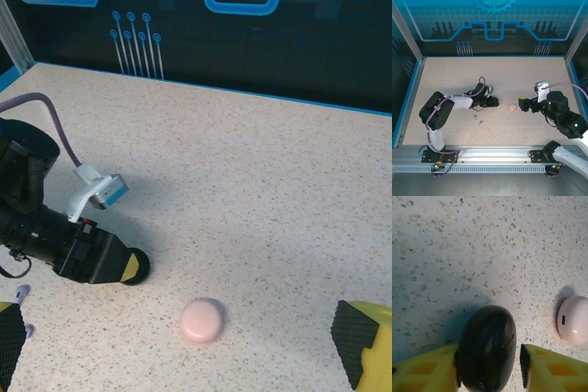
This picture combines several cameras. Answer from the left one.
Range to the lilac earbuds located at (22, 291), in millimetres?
425 millimetres
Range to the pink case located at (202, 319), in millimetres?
363 millimetres
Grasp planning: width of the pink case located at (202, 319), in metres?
0.050 metres
